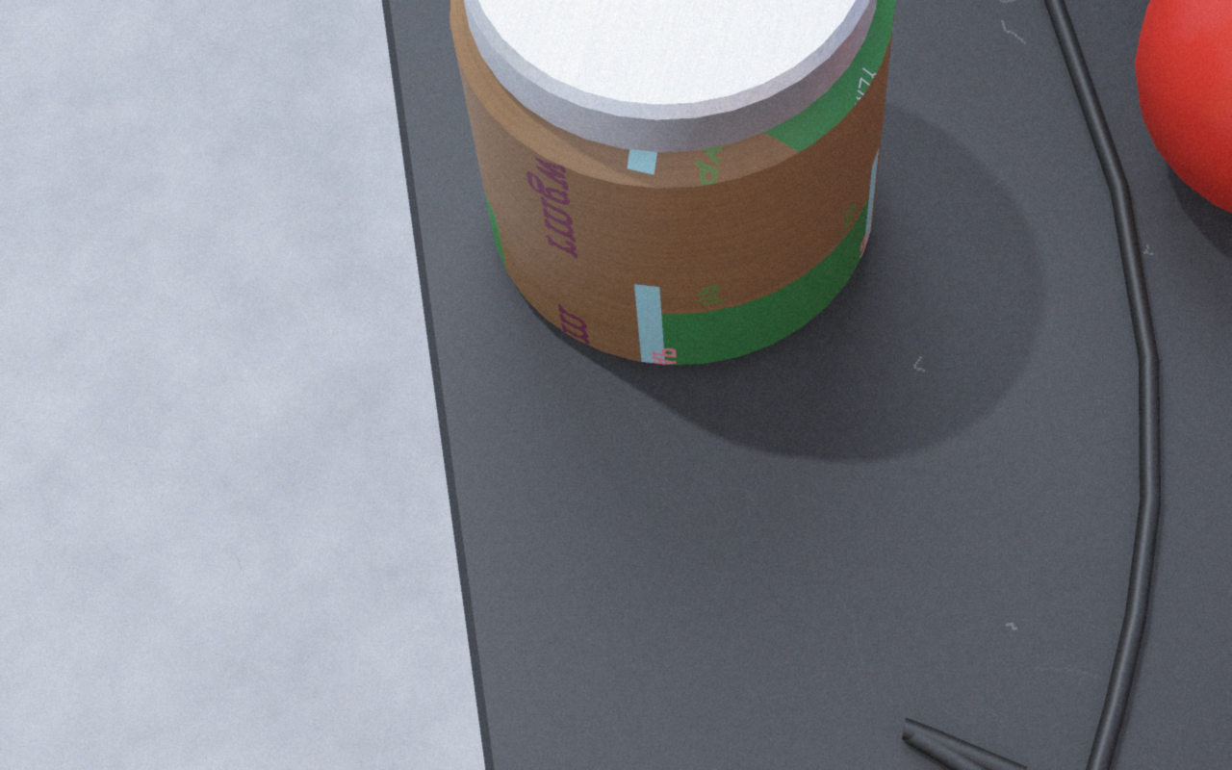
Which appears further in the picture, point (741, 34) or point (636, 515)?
point (636, 515)

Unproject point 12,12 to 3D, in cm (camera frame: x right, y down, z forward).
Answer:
(-41.1, -25.4, 151.5)

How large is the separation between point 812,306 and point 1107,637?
93 mm

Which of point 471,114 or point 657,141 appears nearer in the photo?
point 657,141

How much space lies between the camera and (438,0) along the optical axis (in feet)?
1.747

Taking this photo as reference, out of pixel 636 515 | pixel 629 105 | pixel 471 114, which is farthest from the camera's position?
pixel 636 515

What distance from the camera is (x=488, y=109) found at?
1.386 feet

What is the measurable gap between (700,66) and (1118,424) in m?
0.135

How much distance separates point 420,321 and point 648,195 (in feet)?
3.234

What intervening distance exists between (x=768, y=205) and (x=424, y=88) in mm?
126

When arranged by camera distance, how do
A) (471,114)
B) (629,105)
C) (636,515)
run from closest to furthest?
1. (629,105)
2. (471,114)
3. (636,515)

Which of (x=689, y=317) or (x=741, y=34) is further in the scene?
(x=689, y=317)

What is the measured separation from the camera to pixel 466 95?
439 millimetres

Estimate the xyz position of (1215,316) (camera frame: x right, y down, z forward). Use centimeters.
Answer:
(13.1, -1.5, 48.5)

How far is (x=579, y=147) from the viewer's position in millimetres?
414

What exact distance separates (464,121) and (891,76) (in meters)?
0.100

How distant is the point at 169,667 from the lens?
1.302m

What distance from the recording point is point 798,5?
40.5 centimetres

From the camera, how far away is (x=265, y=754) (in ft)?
4.186

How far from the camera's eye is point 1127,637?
1.475 feet

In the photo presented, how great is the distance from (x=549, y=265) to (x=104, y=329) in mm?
993

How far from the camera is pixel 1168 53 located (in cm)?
46.1

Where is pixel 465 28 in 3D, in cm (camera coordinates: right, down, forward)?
(-2.9, -6.9, 42.8)
